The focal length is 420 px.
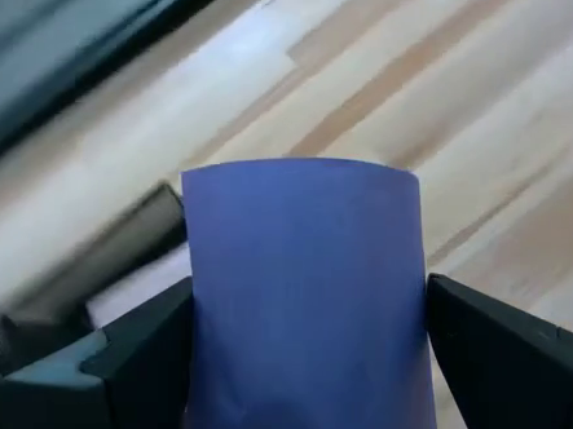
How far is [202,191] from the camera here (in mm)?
96

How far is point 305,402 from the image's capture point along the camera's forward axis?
0.082 metres

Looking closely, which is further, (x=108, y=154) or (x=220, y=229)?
(x=108, y=154)

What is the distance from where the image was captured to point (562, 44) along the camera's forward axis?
247 mm

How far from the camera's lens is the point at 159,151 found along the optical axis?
0.268 meters

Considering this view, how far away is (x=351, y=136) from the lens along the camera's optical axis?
0.820 ft

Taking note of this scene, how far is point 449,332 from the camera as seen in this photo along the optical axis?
3.68 inches

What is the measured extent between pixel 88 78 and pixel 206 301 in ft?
0.864

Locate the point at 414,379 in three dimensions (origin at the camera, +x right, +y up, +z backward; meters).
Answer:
(0.029, -0.038, -0.094)

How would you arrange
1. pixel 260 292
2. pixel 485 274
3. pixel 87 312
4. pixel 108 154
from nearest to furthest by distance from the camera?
pixel 260 292 → pixel 485 274 → pixel 87 312 → pixel 108 154

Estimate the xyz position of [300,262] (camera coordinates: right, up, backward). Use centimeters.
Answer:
(0.3, -1.0, -8.7)

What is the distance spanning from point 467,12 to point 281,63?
0.396 feet

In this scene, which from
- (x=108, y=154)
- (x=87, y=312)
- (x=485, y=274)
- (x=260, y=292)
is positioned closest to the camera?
(x=260, y=292)

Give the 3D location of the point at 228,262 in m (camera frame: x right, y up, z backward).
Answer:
(-0.013, -0.010, -0.090)

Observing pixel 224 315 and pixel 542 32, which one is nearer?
pixel 224 315

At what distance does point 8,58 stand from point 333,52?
0.242 m

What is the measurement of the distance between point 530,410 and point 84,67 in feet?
1.066

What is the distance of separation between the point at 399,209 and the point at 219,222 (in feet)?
0.135

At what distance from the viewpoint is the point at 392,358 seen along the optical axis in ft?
0.297

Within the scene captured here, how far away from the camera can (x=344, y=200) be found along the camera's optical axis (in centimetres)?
9.1

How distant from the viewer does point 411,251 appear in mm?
99

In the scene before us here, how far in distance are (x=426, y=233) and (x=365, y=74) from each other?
4.19 inches

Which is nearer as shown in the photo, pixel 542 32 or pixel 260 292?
pixel 260 292
